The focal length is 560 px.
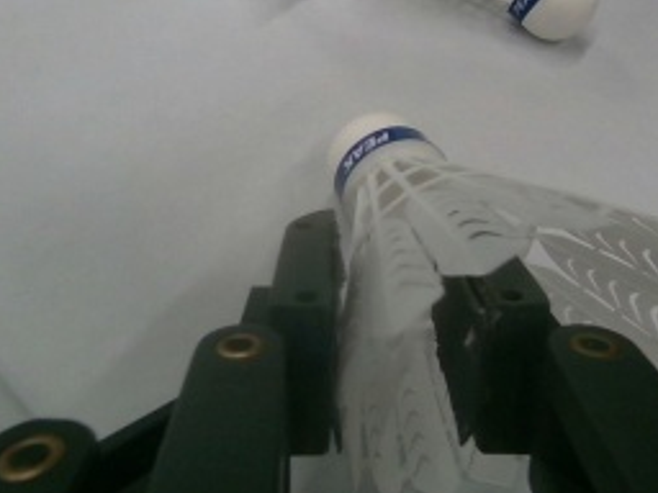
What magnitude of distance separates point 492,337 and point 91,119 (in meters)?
0.131

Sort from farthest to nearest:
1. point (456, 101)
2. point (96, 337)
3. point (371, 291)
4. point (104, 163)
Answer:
point (456, 101)
point (104, 163)
point (96, 337)
point (371, 291)

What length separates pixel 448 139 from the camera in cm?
16.3

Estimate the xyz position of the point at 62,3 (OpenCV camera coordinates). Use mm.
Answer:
(-89, -82, 183)

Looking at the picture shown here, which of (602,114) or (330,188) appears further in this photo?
(602,114)

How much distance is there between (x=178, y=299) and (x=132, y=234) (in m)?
0.022

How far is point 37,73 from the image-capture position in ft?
0.538

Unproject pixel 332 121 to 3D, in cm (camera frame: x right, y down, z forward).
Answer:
(0.1, -3.7, 16.4)

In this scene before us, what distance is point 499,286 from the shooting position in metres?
0.074

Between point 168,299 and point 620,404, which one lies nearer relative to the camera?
point 620,404

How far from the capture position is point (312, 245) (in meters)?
0.089

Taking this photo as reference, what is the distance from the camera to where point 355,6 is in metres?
0.197

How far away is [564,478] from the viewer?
0.219 feet

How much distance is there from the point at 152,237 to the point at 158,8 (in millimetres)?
95

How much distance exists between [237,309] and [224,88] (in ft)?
0.246

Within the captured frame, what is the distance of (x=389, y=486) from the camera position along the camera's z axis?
94 millimetres

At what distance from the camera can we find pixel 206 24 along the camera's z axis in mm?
184

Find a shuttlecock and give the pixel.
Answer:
(430, 234)
